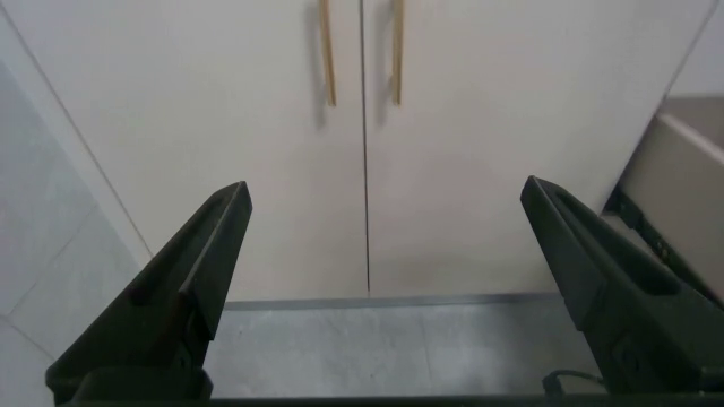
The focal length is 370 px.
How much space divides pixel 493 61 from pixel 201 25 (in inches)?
13.21

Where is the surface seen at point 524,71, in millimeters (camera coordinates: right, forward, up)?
(202, 440, 168)

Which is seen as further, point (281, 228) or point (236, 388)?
point (236, 388)

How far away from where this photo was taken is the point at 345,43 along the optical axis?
1.350ft

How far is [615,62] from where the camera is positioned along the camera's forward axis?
1.429 ft

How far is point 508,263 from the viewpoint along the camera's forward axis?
67.5 cm

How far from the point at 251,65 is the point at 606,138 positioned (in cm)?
48.8

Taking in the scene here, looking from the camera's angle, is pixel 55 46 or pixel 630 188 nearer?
pixel 55 46

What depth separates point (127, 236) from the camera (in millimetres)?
601

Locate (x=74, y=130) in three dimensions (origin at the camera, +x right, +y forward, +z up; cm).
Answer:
(-37.7, 47.5, 10.4)

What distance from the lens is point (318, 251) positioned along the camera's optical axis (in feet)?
2.09

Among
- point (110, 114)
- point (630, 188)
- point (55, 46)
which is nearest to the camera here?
point (55, 46)

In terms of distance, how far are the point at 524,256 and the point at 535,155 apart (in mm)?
221

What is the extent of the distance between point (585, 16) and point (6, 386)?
2.662 ft

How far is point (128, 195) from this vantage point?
1.788ft

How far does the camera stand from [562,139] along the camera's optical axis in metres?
0.51

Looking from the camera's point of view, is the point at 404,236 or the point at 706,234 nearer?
the point at 706,234

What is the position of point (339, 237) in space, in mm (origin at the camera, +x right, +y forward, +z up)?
(-33, 618, -49)

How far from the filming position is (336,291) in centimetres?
71.5

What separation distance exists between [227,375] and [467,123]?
25.40 inches

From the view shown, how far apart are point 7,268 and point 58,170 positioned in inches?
5.55

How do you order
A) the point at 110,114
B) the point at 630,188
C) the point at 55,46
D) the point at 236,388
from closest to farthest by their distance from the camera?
the point at 55,46, the point at 110,114, the point at 630,188, the point at 236,388

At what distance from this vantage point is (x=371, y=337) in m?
0.78
